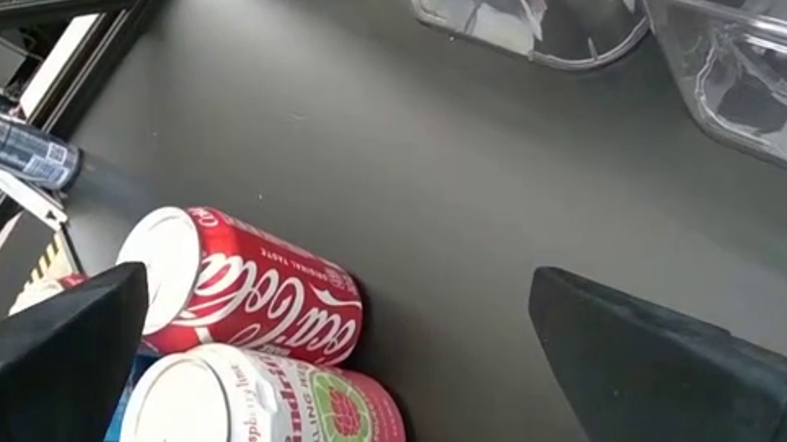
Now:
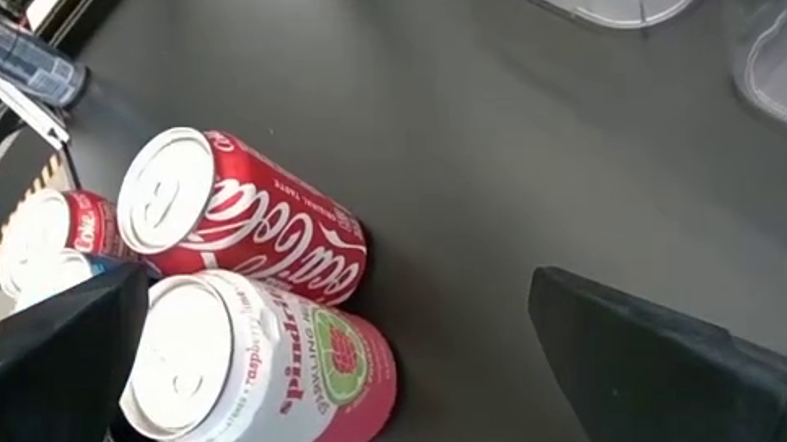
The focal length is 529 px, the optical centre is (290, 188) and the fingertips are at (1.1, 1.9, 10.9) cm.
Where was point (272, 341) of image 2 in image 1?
[270, 412]
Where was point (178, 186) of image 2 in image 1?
[167, 266]
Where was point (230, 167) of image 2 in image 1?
[215, 242]
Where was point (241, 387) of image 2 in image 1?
out of view
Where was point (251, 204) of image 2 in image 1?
[239, 276]
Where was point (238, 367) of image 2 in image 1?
out of view
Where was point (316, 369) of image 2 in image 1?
[318, 435]
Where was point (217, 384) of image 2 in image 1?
out of view
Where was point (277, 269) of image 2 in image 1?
[273, 336]
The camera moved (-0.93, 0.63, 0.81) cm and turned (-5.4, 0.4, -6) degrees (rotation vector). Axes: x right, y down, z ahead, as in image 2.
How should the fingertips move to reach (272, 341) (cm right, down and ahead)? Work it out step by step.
In image 1: (270, 412)
Lens distortion: small
With the camera's turn undone = (270, 412) rotated by (5.4, -0.4, 6) degrees = (247, 352)
Disparity in x = 247 - 272 = -25 px
Pixels from centre = 247 - 290 = -43 px
Depth = (focal length · move right - pixels from centre · move ahead) / disparity = (529 · (-0.93) - (-43) · 0.81) / (-25) = (-491.97 - (-34.83)) / (-25) = -457.14 / (-25) = 18.3 cm
Right of the camera = (x - centre x) · depth / focal length = (272 - 290) · 18.3 / 529 = -0.6 cm
Down from the camera = (y - centre y) · depth / focal length = (341 - 188) · 18.3 / 529 = 5.3 cm
Offset = (right, down, depth) - fingertips = (-0.6, 5.3, 18.3) - (1.1, 1.9, 10.9) = (-1.7, 3.4, 7.4) cm
Would closing now pinch that exact spot? no
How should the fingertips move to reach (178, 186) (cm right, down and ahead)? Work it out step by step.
In image 1: (167, 266)
Lens distortion: small
With the camera's turn undone = (167, 266) rotated by (5.4, -0.4, 6) degrees = (159, 202)
Disparity in x = 159 - 178 = -19 px
Pixels from centre = 159 - 290 = -131 px
Depth = (focal length · move right - pixels from centre · move ahead) / disparity = (529 · (-0.93) - (-131) · 0.81) / (-19) = (-491.97 - (-106.11)) / (-19) = -385.86 / (-19) = 20.3 cm
Right of the camera = (x - centre x) · depth / focal length = (178 - 290) · 20.3 / 529 = -4.3 cm
Down from the camera = (y - centre y) · depth / focal length = (186 - 188) · 20.3 / 529 = -0.1 cm
Offset = (right, down, depth) - fingertips = (-4.3, -0.1, 20.3) - (1.1, 1.9, 10.9) = (-5.4, -2.0, 9.4) cm
Would closing now pinch that exact spot? no
